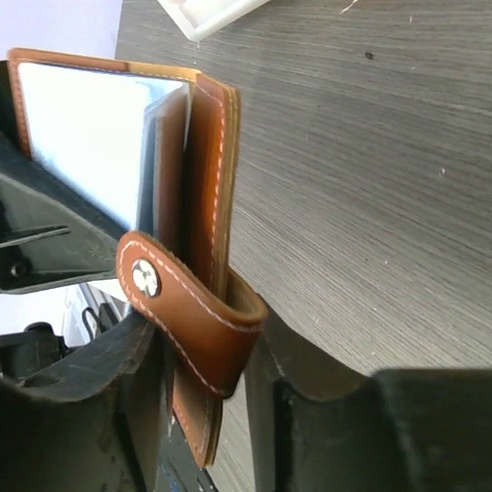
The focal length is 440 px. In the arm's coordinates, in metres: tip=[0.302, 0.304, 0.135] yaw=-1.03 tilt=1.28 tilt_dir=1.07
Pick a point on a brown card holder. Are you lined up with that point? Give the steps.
Brown card holder: pixel (201, 304)
Where the gripper would land if lowered vertically: (424, 295)
Error right in the image ≈ 0.045 m, ignoring height (the point only appears left of the landing spot because of the viewpoint)
Error up in the image ≈ 0.000 m
Image right, in the arm's axes = (cos(yaw), sin(yaw)) = (cos(-1.03), sin(-1.03)) = (0.515, -0.857)
Image up, in the arm's axes = (-sin(yaw), cos(yaw)) = (0.857, 0.515)
Move = error right × image right + error up × image up = 0.045 × (0.515, -0.857) + 0.000 × (0.857, 0.515) = (0.023, -0.039) m
Target = tip + move = (0.302, 0.304) + (0.023, -0.039) = (0.325, 0.265) m
Distance to move = √(0.023² + (-0.039)²) = 0.045 m
Lined up (within 0.02 m)? 0.045 ≥ 0.02, so no
